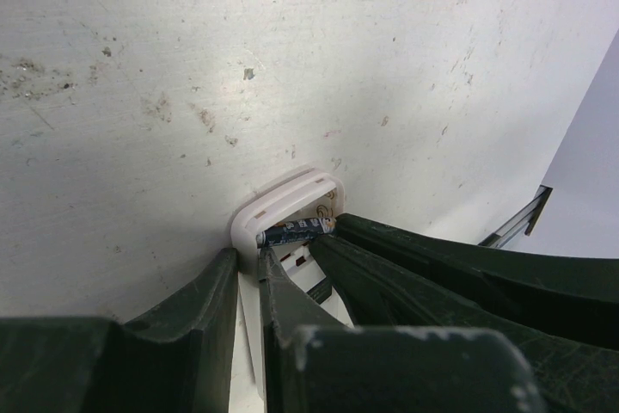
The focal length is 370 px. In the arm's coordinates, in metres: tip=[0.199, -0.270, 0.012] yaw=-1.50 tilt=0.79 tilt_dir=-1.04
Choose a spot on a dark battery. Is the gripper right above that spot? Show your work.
Dark battery: pixel (302, 230)
Where the gripper would land: (238, 246)
Offset right in the image ≈ 0.022 m
Offset up in the image ≈ 0.004 m
Image right, in the arm's axes = (cos(yaw), sin(yaw)) = (cos(-1.50), sin(-1.50)) = (0.071, -0.997)
Image up, in the arm's axes = (-sin(yaw), cos(yaw)) = (0.997, 0.071)
Move = offset right × image right + offset up × image up = 0.022 × (0.071, -0.997) + 0.004 × (0.997, 0.071) = (0.006, -0.022) m
Goal = tip + move = (0.199, -0.270) + (0.006, -0.022) = (0.205, -0.292) m
Length of the move = √(0.006² + (-0.022)²) = 0.023 m
Lined up (within 0.02 m)? 0.023 ≥ 0.02, so no
